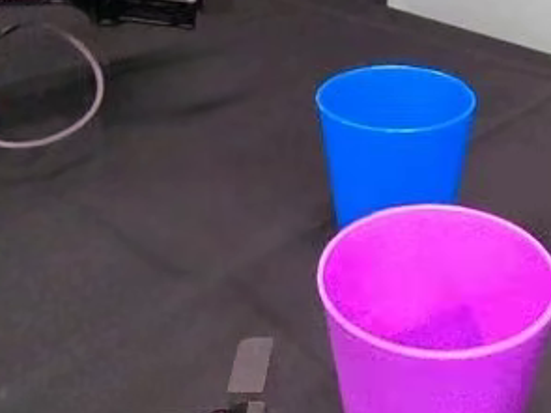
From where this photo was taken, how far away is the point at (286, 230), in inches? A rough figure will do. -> About 14 inches from the camera.
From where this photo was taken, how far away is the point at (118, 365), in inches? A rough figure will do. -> About 11 inches from the camera.
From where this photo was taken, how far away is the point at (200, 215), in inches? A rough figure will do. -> About 15 inches from the camera.
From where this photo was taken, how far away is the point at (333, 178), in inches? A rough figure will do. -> About 12 inches from the camera.
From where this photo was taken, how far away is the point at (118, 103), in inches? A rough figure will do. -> About 20 inches from the camera.
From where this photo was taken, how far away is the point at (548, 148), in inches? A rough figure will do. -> About 16 inches from the camera.
